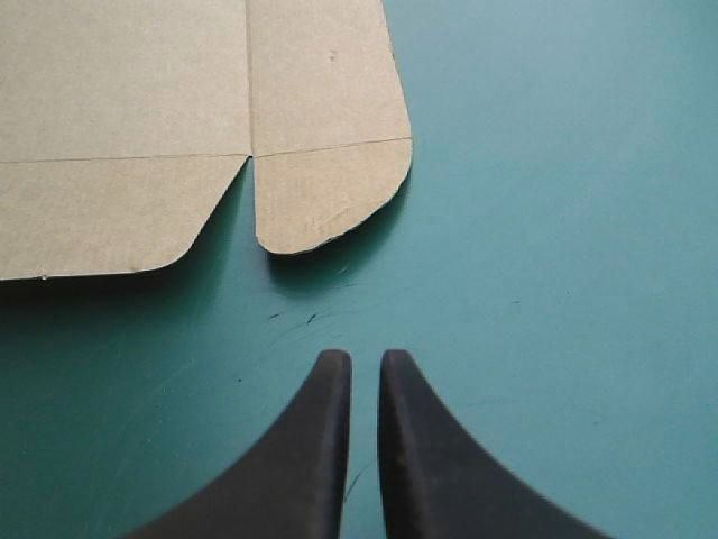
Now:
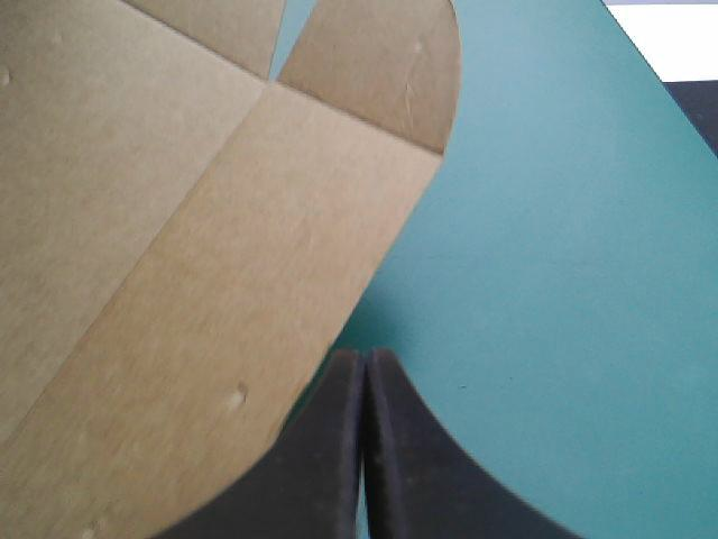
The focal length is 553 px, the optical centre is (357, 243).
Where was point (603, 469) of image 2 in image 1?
[668, 384]
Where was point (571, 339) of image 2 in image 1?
[635, 253]
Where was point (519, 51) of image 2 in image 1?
out of view
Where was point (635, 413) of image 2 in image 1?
[704, 328]
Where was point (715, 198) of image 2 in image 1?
out of view
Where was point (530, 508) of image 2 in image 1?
on the gripper
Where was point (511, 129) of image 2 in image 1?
[568, 31]
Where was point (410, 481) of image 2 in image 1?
on the gripper
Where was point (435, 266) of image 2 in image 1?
[486, 180]
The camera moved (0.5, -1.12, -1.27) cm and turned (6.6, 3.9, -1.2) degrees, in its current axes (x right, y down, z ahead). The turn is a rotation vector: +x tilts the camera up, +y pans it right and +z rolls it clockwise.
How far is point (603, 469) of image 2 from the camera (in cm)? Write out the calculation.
In image 1: (668, 384)
Lens distortion: small
With the camera's turn undone = (668, 384) rotated by (-6.6, -3.9, 1.2) degrees = (627, 454)
Parallax in x = 627 - 603 = 24 px
Pixels from centre = 627 - 357 = 270 px
Depth = (focal length * move right - pixels from centre * move ahead) / parallax = (553 * 0.5 - 270 * (-1.27)) / 24 = (276.5 - (-342.9)) / 24 = 619.4 / 24 = 25.8 cm
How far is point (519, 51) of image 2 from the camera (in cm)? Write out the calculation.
In image 1: out of view, so can't triangulate
Depth ~ 49.0 cm
